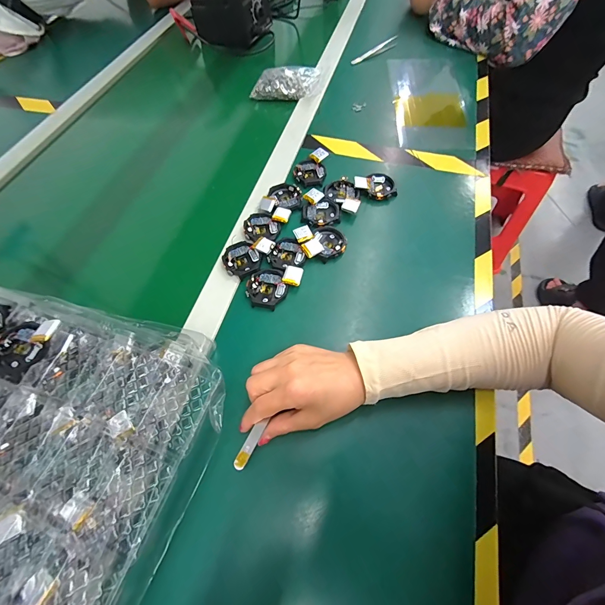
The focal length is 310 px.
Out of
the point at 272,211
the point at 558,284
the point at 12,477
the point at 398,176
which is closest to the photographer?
the point at 12,477

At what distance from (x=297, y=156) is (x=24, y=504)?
0.517 m

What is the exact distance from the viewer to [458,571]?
0.830ft

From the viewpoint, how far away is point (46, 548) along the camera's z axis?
234 mm

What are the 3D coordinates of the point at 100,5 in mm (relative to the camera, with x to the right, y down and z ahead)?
(-624, -919, 971)

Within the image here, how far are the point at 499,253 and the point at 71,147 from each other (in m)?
1.477

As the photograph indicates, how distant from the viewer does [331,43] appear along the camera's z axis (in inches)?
28.86

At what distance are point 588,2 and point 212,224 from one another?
0.985 metres

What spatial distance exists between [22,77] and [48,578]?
110.4cm

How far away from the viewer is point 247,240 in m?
0.410

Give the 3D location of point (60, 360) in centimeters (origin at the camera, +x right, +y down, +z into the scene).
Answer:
(-23.6, 5.6, 30.7)

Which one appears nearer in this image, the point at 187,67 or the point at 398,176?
the point at 398,176

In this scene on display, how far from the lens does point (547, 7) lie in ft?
1.898

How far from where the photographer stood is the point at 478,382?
29.0cm

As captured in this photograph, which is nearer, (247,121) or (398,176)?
(398,176)

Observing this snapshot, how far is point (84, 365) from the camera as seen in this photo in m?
0.310

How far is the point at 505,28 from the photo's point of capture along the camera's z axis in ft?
2.010

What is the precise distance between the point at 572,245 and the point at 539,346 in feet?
5.027

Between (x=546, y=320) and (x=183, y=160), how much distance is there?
37.96 inches

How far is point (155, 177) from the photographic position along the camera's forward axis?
901 millimetres

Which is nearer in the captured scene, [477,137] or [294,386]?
[294,386]

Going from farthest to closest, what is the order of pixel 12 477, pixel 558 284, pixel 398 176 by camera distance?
pixel 558 284 → pixel 398 176 → pixel 12 477

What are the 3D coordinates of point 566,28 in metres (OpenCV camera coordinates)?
(0.565, -0.585, 0.671)
